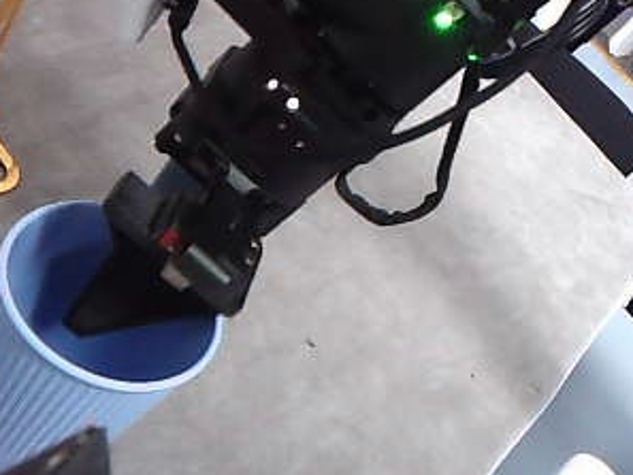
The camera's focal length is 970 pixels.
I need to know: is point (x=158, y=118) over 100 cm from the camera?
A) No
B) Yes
A
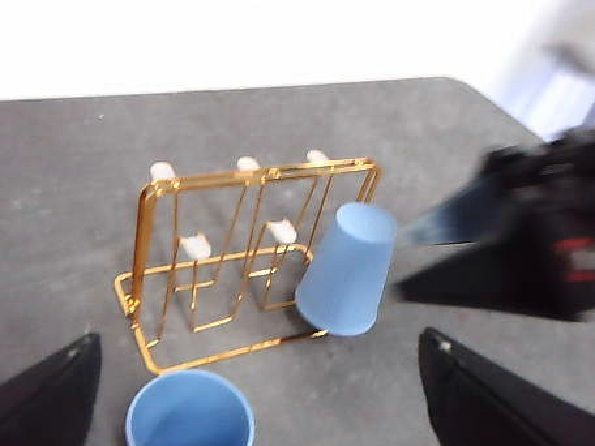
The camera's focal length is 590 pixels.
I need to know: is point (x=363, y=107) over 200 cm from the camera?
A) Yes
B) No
B
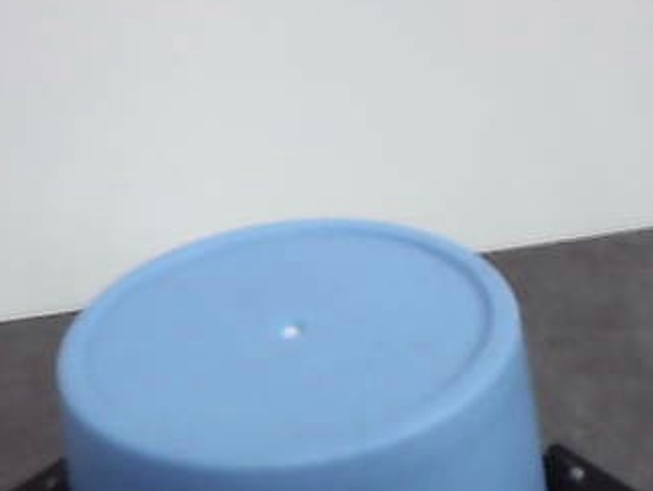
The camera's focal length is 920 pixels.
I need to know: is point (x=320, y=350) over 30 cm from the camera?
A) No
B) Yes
A
